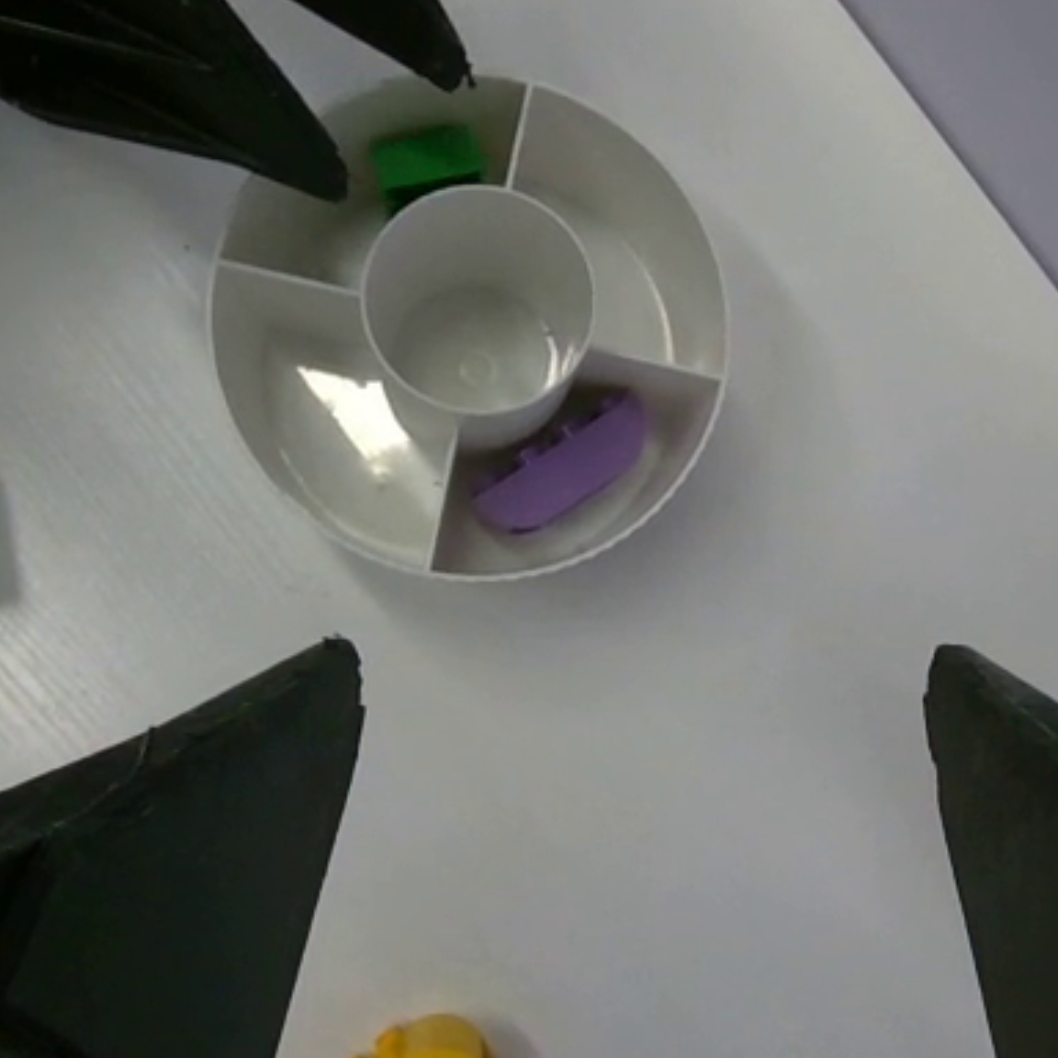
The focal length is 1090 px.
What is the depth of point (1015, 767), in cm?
10.9
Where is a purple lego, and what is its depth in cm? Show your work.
Position in the image: (590, 447)
Edge pixels: (483, 523), (642, 409)
Size in pixels = sqrt((642 - 483)**2 + (523 - 409)**2) = 196 px
True size ~ 6.2 cm
Distance from the camera = focal length * true size / size in pixels = 1090 * 6.2 / 196 = 34.5 cm
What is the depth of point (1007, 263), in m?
0.449
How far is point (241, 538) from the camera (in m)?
0.384
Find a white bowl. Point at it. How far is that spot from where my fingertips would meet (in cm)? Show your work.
Where the fingertips would meet: at (639, 666), depth ~ 14.9 cm
White bowl: at (384, 469), depth ~ 37.2 cm
Ahead = object depth - fingertip depth = 37.2 - 14.9 = 22.3 cm
Right of the fingertips ~ -9.6 cm
Down from the fingertips ~ -4.0 cm
Total distance = sqrt(ahead**2 + right**2 + down**2) = sqrt(22.3**2 + (-9.6)**2 + (-4.0)**2) = 24.6 cm
